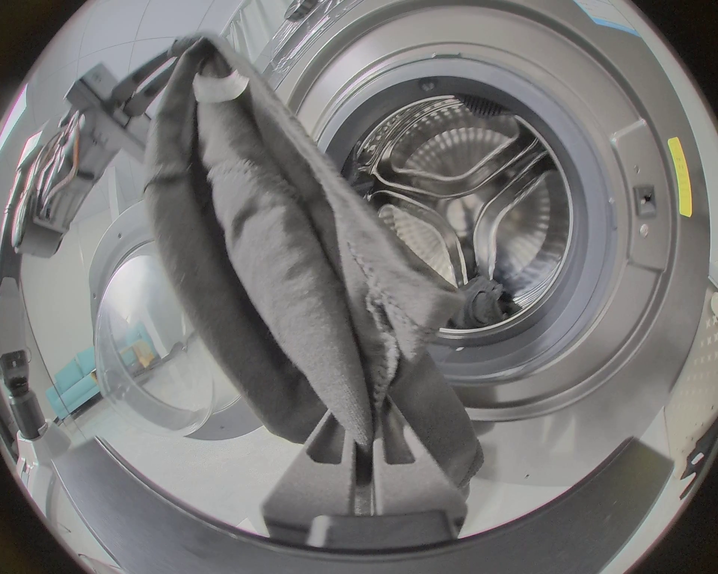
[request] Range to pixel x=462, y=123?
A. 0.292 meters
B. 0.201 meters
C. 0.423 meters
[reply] A
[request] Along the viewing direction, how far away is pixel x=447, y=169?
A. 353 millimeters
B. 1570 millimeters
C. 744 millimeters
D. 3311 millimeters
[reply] A
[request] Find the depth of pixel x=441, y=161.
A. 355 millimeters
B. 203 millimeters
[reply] A
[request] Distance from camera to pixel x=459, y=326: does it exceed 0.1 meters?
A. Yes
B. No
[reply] A
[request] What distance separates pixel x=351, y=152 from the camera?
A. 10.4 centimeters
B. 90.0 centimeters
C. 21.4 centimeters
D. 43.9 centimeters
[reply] C
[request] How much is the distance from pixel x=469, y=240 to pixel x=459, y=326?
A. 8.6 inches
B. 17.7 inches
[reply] A
